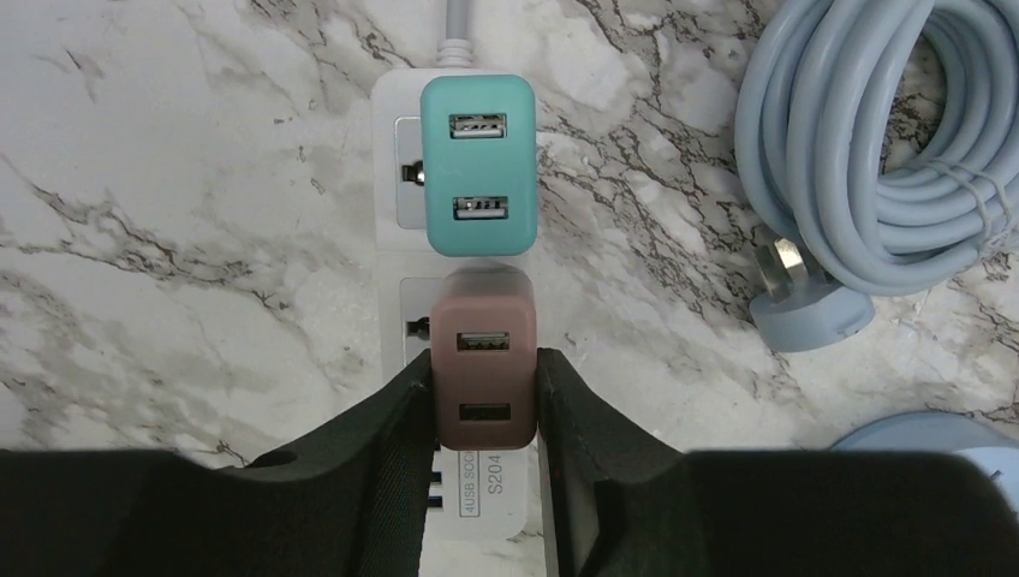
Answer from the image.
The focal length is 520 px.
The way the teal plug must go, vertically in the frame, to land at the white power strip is down.
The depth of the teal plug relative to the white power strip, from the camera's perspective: closer.
